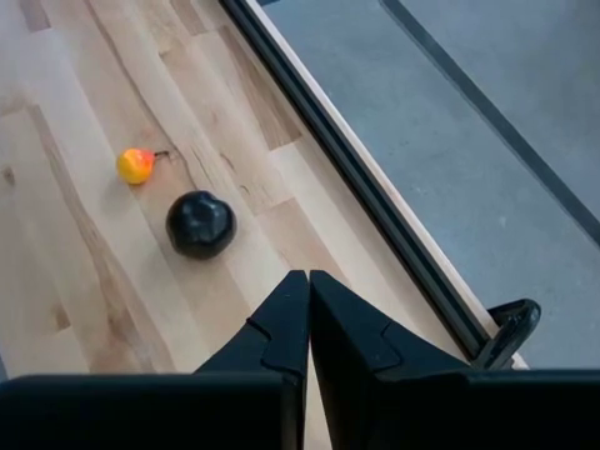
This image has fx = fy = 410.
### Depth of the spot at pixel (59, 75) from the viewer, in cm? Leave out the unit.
40.5

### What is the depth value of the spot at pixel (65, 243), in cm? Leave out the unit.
34.0

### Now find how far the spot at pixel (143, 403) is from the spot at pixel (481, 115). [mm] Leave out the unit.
1806

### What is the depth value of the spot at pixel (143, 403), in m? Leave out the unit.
0.034

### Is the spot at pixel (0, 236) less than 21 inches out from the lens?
yep

